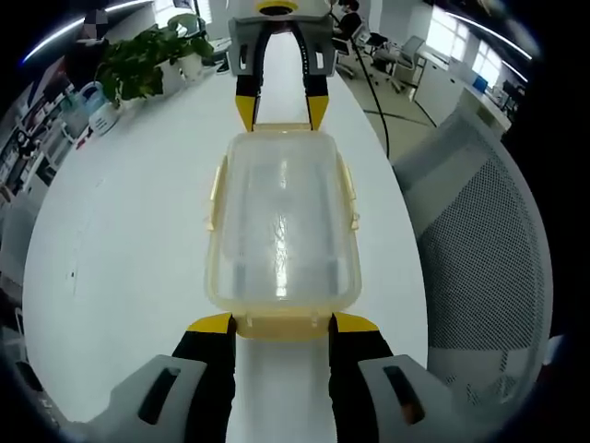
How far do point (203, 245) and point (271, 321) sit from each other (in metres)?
0.155

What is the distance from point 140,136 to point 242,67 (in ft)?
1.281

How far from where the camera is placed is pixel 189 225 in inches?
9.26

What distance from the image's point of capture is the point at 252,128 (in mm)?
183

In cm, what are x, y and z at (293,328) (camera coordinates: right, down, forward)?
(0.2, 6.4, 10.7)

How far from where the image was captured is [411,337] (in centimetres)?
17.0

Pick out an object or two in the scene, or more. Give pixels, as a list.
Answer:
- clear plastic container [281,221]
- white table [120,230]
- grey mesh office chair [479,230]

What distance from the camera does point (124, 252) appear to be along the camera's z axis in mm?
214

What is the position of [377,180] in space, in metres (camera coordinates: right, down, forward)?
(0.133, -0.065, 0.273)

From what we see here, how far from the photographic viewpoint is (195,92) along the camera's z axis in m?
0.424

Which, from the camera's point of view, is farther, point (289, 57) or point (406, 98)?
point (406, 98)

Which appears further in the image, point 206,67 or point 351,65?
point 351,65

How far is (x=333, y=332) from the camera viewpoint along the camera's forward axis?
0.088m

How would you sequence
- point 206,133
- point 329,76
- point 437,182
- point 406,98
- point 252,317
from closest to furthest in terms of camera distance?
1. point 252,317
2. point 329,76
3. point 437,182
4. point 206,133
5. point 406,98

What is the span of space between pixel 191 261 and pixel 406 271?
266mm

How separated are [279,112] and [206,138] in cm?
15.4

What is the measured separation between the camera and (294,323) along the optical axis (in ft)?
0.348

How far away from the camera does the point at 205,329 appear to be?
82 mm
